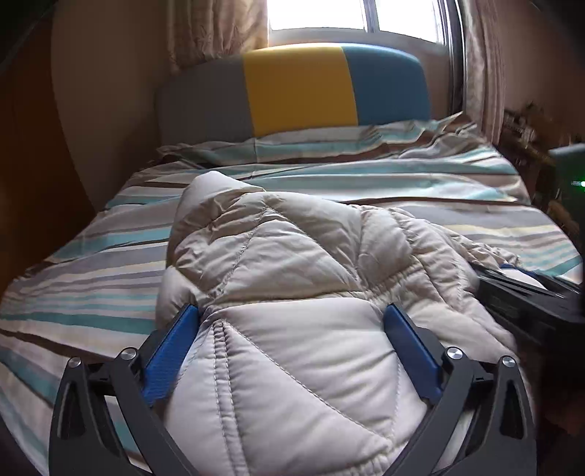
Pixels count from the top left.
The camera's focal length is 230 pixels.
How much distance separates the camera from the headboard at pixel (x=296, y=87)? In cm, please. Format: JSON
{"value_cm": 63.5}
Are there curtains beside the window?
Yes, there are.
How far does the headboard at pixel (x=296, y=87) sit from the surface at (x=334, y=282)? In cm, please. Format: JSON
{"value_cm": 76.3}
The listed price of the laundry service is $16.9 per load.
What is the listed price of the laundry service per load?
$16.9 per load
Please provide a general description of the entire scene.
The photo shows a bedroom in which a large, puffy, light-coloured quilted item is bunched up close to the camera, with dark gripper fingers bearing blue pads against it. Behind it lies a bed with a striped cover and a headboard in grey, yellow and blue. A bright window with curtains is at the back of the room.
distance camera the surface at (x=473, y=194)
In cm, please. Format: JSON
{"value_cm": 35.6}
